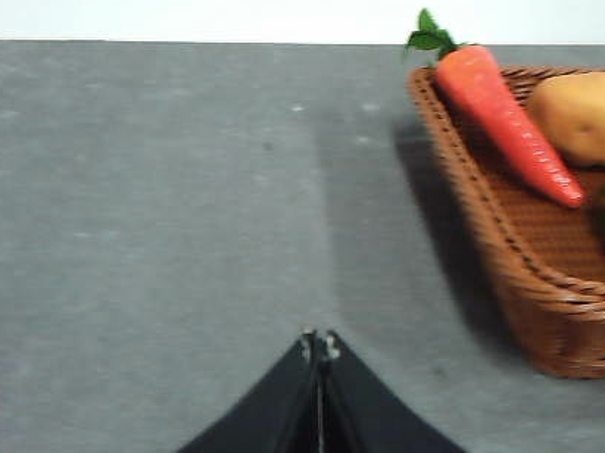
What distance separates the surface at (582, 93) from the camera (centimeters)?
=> 43.3 cm.
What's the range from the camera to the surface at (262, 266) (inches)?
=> 14.3 in.
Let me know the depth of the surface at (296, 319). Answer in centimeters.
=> 32.7 cm.
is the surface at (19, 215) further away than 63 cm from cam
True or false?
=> False.
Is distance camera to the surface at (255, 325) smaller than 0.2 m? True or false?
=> False.
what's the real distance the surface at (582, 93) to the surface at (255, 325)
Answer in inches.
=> 10.6 in.
